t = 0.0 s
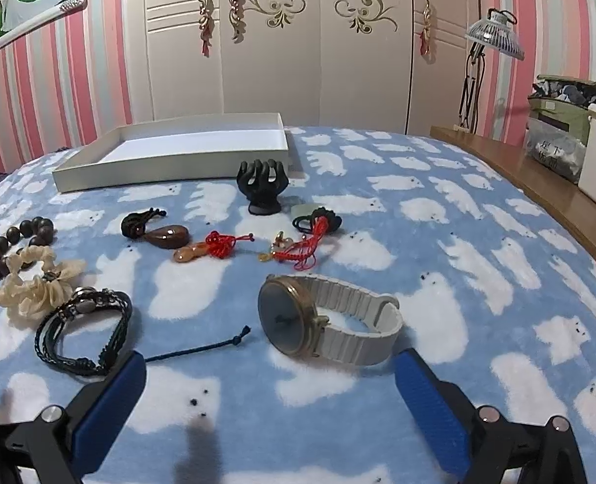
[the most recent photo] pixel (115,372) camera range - 7.9 centimetres
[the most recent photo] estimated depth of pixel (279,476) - 9.9 centimetres
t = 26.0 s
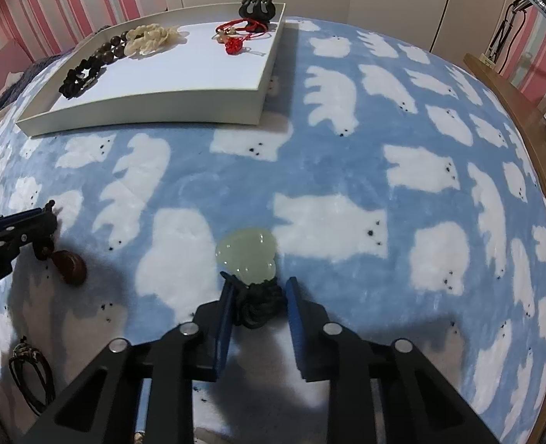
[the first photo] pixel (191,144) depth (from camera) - 47.0 centimetres
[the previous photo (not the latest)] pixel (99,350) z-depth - 14.1 centimetres
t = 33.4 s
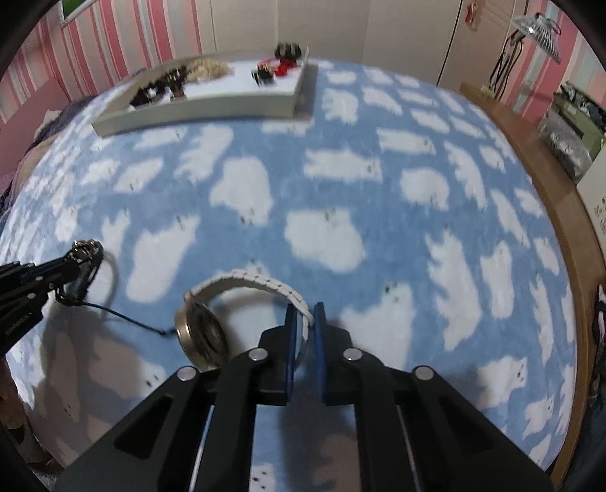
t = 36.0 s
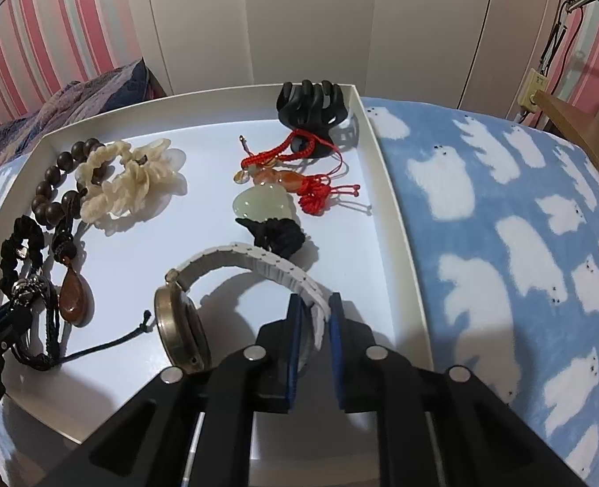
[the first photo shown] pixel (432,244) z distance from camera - 25.4 centimetres
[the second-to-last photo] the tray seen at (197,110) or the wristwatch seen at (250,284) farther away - The tray
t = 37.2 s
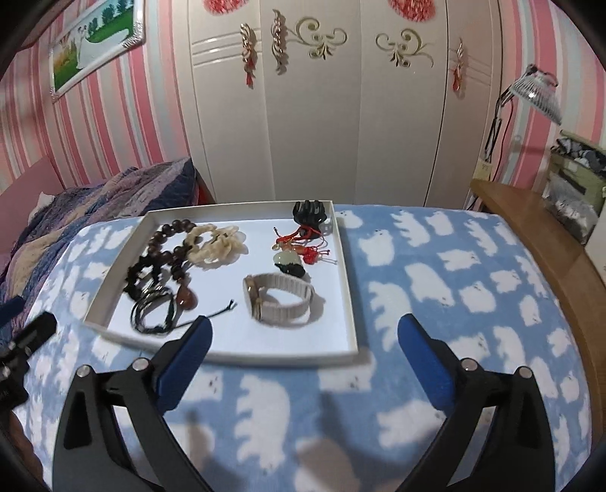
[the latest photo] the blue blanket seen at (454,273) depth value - 27.9 centimetres
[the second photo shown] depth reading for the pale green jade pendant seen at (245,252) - 13.0 centimetres
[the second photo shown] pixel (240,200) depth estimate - 14.6 centimetres
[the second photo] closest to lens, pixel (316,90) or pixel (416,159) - Pixel (416,159)
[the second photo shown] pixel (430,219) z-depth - 14.3 centimetres
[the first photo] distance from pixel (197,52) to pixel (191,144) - 83.9 centimetres
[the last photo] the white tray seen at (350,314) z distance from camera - 21.8 centimetres
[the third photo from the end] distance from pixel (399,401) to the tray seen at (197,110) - 31.5 centimetres
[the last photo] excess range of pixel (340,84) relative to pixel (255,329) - 54.8 centimetres
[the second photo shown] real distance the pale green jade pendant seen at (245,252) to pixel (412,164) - 14.2 centimetres
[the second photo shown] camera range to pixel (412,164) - 16.0 centimetres
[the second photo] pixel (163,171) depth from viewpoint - 15.4 centimetres
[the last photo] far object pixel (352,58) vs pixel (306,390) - Pixel (352,58)
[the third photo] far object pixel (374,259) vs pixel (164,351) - Pixel (374,259)
